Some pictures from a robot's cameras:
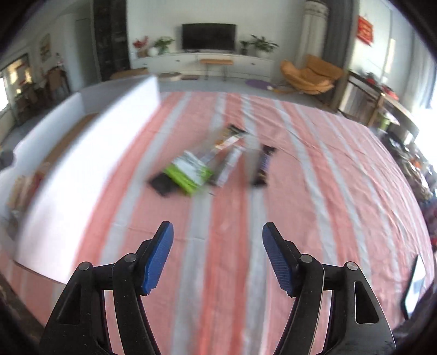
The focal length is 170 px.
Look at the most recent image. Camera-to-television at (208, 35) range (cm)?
The depth is 193.4 cm.

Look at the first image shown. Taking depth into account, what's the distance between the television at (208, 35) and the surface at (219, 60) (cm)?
Somewhere around 51.9 cm.

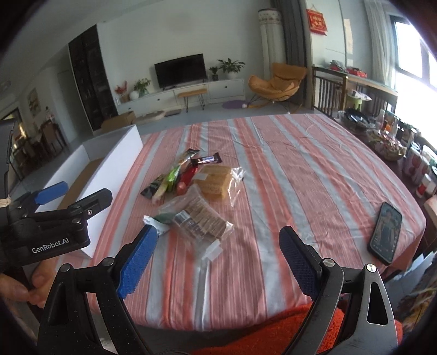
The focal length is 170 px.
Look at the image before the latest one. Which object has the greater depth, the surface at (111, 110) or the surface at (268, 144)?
The surface at (268, 144) is the more distant one.

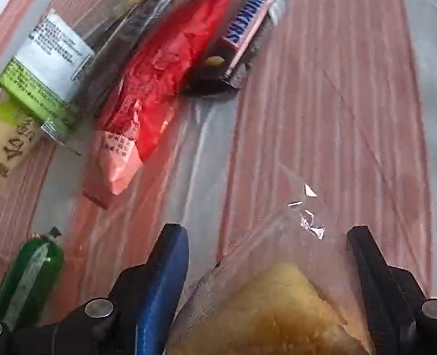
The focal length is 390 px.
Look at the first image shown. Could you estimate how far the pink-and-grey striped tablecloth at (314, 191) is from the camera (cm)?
I'd estimate 25.0 cm.

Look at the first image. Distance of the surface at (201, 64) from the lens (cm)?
Around 219.3 cm.

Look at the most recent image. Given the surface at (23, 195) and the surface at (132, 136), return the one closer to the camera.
The surface at (132, 136) is the nearer one.

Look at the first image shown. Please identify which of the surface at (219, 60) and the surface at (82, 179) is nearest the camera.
The surface at (82, 179).

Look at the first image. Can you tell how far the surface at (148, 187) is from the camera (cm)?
Close to 24.0 cm.

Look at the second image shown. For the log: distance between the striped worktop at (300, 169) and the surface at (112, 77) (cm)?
About 341.7 cm, straight-line.

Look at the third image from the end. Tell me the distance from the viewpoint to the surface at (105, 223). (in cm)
I'd estimate 19.3 cm.

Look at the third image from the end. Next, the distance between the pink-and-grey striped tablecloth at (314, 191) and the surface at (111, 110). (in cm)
~36.1 cm

